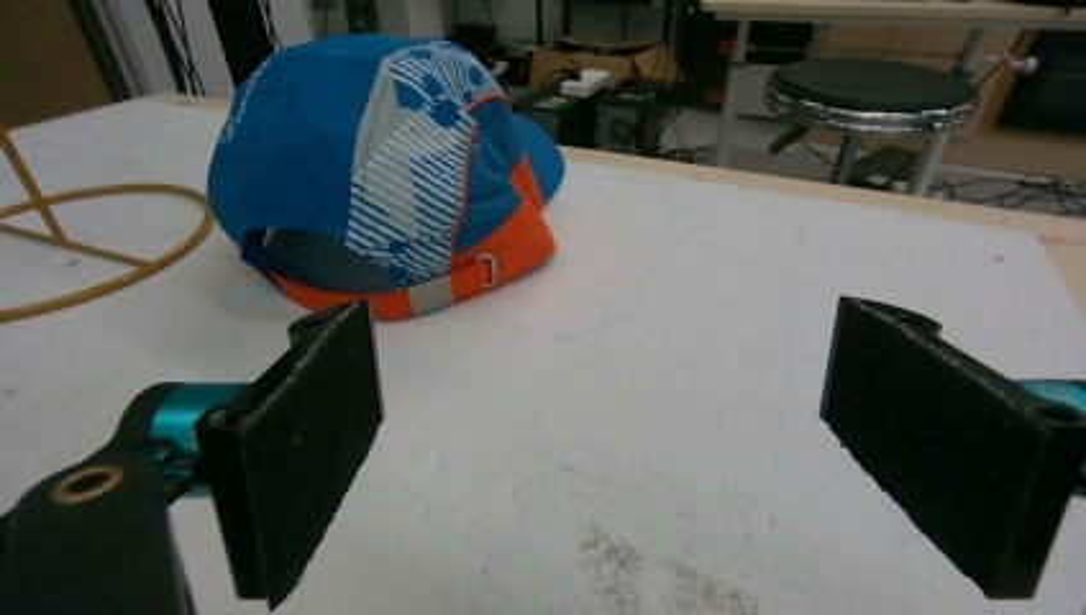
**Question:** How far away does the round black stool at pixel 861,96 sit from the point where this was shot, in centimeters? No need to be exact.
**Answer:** 84 cm from the camera.

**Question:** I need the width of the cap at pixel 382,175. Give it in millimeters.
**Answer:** That'd be about 121 mm.

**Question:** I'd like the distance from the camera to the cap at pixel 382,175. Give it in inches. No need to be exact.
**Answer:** Around 9 in.

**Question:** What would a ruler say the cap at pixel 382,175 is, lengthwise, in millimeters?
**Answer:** Best guess, 194 mm.

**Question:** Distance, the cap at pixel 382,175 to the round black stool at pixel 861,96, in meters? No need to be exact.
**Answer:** My estimate is 0.87 m.

